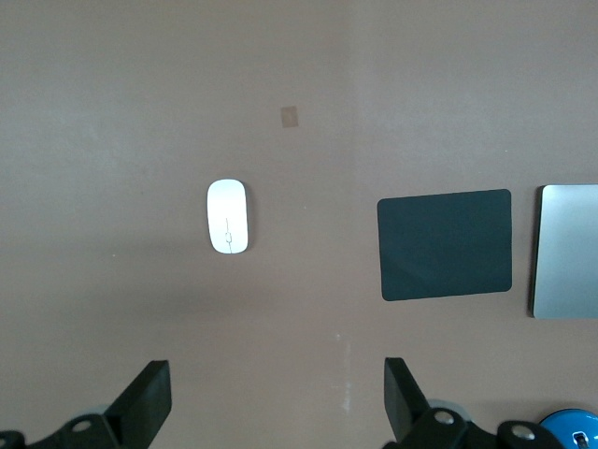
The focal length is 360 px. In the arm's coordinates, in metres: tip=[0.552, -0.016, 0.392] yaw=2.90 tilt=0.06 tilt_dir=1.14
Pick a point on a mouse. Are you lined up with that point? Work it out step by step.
Mouse: at (227, 198)
Spot straight below the gripper: (298, 231)
Error right in the image ≈ -0.105 m
Error up in the image ≈ 0.052 m
Image right, in the arm's axes = (cos(yaw), sin(yaw)) = (cos(2.90), sin(2.90)) = (-0.971, 0.239)
Image up, in the arm's axes = (-sin(yaw), cos(yaw)) = (-0.239, -0.971)
Move = error right * image right + error up * image up = -0.105 * (-0.971, 0.239) + 0.052 * (-0.239, -0.971) = (0.090, -0.076) m
Target = tip + move = (0.552, -0.016) + (0.090, -0.076) = (0.642, -0.092) m
Distance to move = sqrt(0.090^2 + (-0.076)^2) = 0.118 m
Lined up (within 0.02 m)? 0.118 >= 0.02, so no
